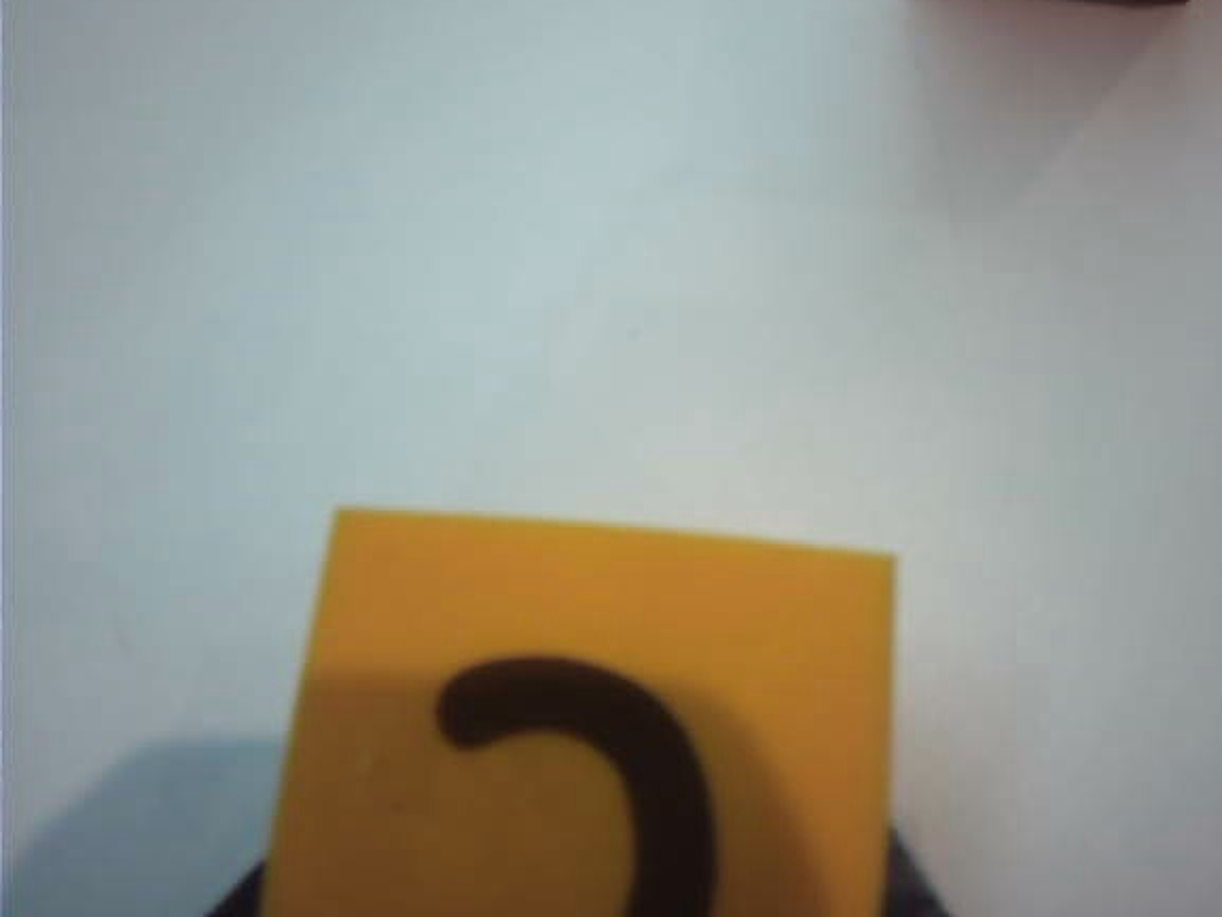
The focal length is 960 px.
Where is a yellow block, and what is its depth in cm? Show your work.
Location: (562, 721)
Endpoints: (298, 713), (888, 730)
Size in the image = √((888 - 298)² + (730 - 713)²) = 590 px
Physical size ≈ 4.6 cm
Distance from the camera = focal length × physical size / size in the image = 960 × 4.6 / 590 = 7.5 cm
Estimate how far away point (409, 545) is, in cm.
8.1
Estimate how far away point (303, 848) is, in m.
0.073
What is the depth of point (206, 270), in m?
0.147
